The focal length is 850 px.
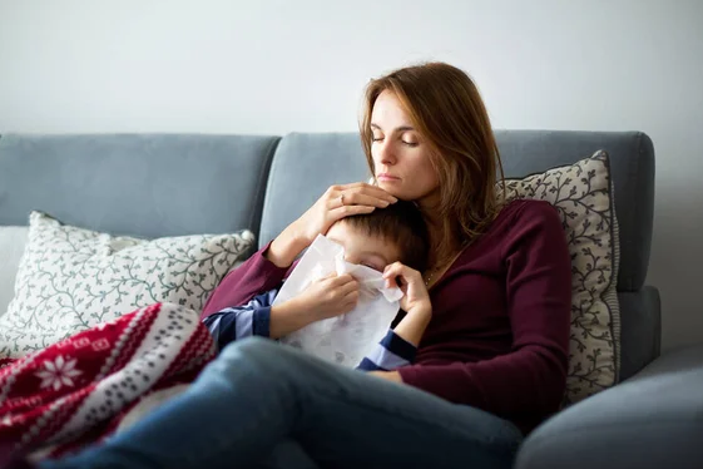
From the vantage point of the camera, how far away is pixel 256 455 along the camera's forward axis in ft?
3.53

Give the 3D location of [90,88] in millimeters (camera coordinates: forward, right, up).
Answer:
(2705, -835, 468)

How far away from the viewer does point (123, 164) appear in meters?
2.22

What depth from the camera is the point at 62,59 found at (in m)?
2.75

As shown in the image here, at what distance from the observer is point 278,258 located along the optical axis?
175 centimetres

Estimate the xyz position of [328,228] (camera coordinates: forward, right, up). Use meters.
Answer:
(1.66, -0.04, 0.01)

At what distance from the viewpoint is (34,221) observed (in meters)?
2.16

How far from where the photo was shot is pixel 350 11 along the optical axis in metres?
2.29

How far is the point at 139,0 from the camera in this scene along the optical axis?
260 cm

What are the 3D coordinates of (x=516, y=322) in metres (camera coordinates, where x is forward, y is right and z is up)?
(1.44, 0.28, -0.15)

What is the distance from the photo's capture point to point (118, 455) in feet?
3.11

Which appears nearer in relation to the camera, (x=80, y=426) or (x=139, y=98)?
(x=80, y=426)

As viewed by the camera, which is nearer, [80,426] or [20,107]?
[80,426]

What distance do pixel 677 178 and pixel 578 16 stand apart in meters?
0.45

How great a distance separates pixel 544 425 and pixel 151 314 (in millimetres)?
609

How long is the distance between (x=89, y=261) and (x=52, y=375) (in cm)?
78

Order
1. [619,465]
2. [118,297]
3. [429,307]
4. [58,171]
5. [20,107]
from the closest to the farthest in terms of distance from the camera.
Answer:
[619,465]
[429,307]
[118,297]
[58,171]
[20,107]

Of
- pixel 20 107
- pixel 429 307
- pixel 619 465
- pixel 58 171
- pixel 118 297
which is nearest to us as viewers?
pixel 619 465

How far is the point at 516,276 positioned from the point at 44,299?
44.5 inches

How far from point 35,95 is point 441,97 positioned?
1.71 m

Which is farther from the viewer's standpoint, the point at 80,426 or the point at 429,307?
the point at 429,307

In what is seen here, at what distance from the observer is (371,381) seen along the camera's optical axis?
3.85 ft

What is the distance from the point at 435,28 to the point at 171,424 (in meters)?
1.49
